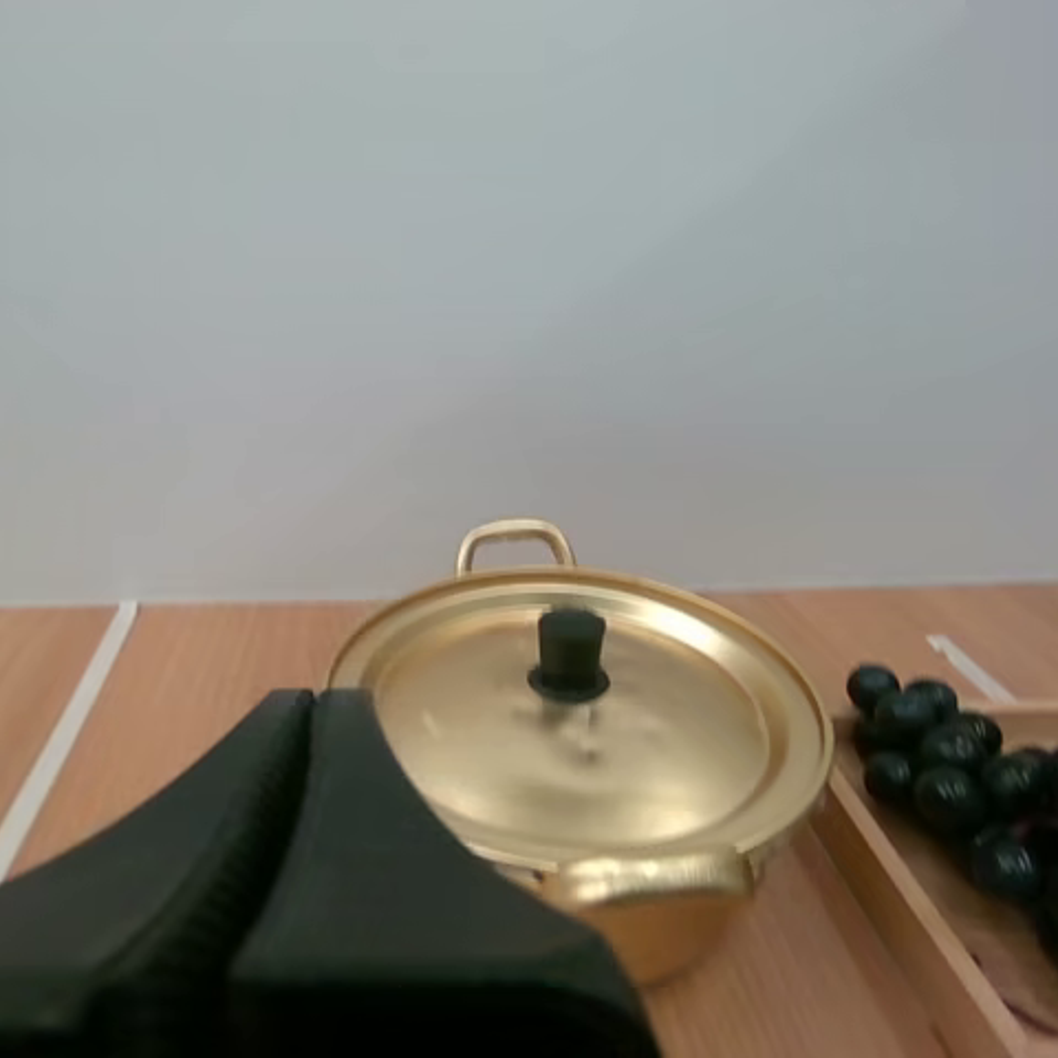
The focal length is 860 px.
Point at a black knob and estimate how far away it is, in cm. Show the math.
Position in the image: (569, 673)
Opposite edges: (569, 609), (569, 702)
Size in pixels = 702 - 609 = 93 px
Real size ≈ 3.1 cm
Distance from the camera = focal length · real size / size in pixels = 860 · 3.1 / 93 = 28.7 cm
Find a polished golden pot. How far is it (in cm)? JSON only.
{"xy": [629, 754], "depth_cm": 26.2}
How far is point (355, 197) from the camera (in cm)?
41.8
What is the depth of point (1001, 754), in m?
0.295
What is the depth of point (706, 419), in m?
0.473
